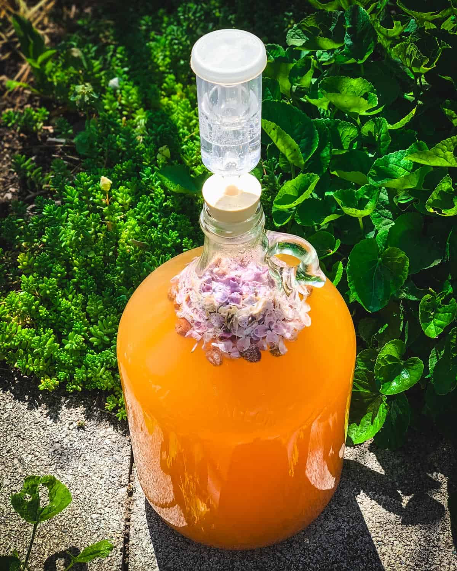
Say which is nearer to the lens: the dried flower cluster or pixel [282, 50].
the dried flower cluster
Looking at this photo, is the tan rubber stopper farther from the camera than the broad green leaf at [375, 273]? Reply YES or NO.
NO
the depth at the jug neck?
64.0 cm
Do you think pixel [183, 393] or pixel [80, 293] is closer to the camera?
pixel [183, 393]
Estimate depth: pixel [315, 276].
67.7 cm
